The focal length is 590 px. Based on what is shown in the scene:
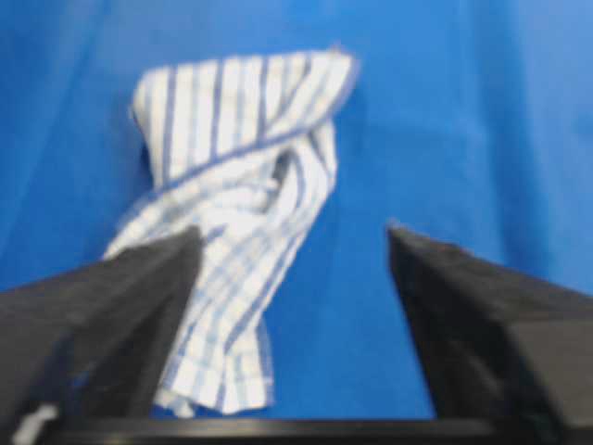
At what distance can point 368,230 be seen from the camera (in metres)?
0.333

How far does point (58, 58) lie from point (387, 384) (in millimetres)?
314

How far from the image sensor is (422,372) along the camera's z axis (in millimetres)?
135

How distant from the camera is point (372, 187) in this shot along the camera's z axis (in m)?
0.350

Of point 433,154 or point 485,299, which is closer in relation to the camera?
point 485,299

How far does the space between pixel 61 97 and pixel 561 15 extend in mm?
374

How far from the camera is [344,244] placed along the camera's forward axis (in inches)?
12.92

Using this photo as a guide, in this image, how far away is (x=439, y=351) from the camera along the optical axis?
13.2 centimetres

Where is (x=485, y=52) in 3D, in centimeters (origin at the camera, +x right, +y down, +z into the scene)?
(14.4, -11.9, 42.4)

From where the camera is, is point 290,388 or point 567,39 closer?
point 290,388

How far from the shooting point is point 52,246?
1.074 feet

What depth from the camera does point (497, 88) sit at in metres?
0.403

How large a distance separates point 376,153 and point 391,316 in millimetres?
111

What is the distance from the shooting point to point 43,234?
0.332 m

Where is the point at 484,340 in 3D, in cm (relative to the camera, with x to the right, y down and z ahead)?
(3.3, 2.0, 9.7)

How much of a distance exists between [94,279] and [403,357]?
0.207 m

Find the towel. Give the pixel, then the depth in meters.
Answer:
(232,185), 0.324 meters

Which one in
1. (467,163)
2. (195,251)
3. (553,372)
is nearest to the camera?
(553,372)
